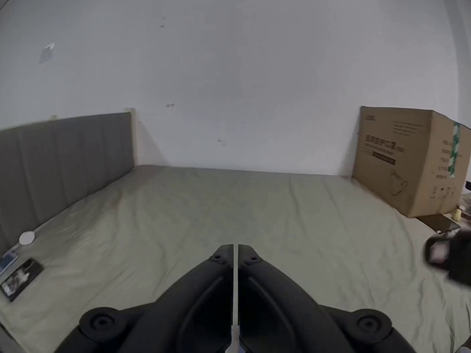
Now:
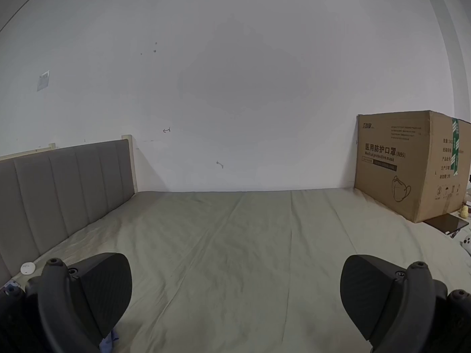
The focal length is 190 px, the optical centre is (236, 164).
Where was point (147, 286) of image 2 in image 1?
[146, 256]
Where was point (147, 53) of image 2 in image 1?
[156, 28]
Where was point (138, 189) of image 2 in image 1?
[138, 162]
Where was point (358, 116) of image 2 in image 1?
[361, 107]
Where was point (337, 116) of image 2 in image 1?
[341, 105]
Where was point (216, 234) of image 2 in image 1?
[216, 209]
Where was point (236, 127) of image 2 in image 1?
[240, 106]
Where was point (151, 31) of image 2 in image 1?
[162, 6]
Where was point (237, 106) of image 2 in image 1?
[243, 86]
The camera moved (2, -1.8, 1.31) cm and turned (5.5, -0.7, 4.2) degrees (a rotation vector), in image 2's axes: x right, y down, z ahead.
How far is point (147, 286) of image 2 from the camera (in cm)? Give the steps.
Match in image 1: (146, 256)
Lens distortion: too large to triangulate
Depth ≈ 38.0 cm
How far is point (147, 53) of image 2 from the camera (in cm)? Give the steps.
Match in image 1: (156, 28)
Lens distortion: too large to triangulate
Depth ≈ 104.9 cm
